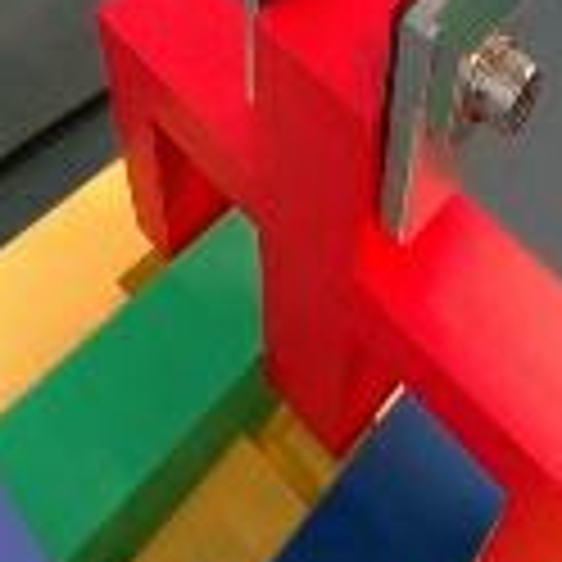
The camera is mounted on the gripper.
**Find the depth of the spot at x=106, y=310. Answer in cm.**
Estimated at 24.2cm.

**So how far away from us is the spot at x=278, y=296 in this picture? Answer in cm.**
Maybe 18.1cm.

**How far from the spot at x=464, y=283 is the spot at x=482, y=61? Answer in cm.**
Best guess: 4.6cm.

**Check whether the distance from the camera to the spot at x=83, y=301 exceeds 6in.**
yes

